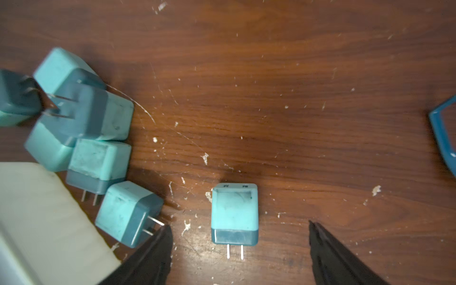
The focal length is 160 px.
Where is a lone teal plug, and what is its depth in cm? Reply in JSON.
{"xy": [234, 214], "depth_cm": 13.1}
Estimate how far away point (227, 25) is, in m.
0.161
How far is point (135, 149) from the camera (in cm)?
17.3
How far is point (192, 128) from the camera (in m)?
0.166
